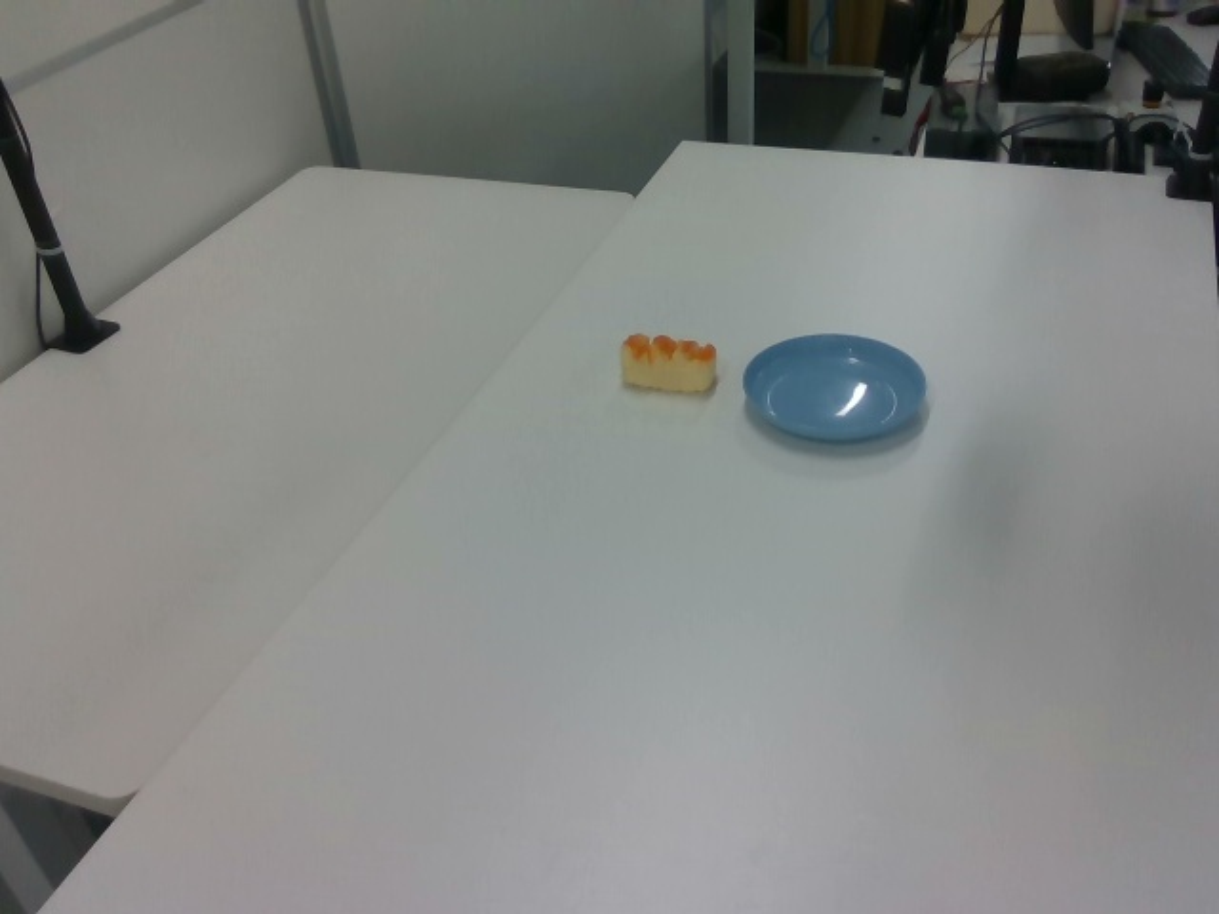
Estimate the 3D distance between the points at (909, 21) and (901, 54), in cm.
2.7
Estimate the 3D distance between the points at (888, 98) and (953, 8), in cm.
9.6
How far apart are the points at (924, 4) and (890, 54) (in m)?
0.048
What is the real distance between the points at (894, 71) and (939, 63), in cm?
12.0
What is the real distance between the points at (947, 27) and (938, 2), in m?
0.055
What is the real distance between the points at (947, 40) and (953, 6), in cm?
5.2
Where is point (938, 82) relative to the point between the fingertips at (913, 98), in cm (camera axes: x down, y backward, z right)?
-2.2, -2.3, 3.0
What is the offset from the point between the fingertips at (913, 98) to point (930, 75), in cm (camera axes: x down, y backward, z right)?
-2.9, -2.4, 2.3
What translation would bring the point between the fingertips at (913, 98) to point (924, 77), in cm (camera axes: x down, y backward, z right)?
-2.9, -2.8, 1.8
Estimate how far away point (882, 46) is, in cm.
99.6
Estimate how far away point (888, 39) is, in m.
0.990
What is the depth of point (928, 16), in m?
1.007
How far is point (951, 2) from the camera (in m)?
1.023
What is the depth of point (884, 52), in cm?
100.2
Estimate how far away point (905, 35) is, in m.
0.981
